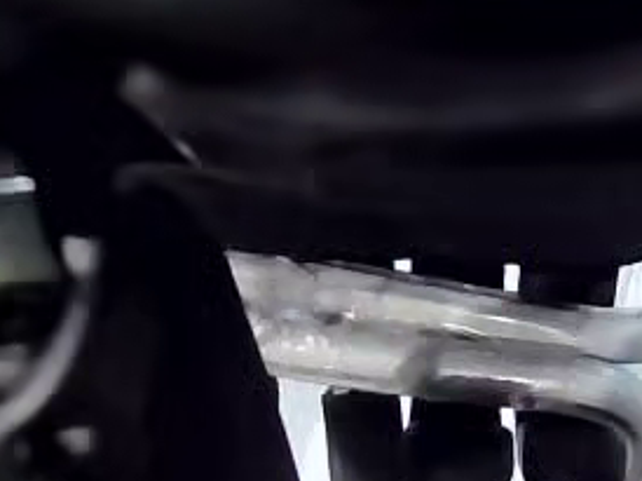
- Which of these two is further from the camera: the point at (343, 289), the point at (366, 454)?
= point at (366, 454)
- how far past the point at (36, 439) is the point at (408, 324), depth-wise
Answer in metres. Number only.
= 0.036
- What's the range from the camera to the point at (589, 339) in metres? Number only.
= 0.083
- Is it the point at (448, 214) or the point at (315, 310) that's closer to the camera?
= point at (448, 214)
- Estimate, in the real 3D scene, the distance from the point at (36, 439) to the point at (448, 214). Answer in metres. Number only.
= 0.036
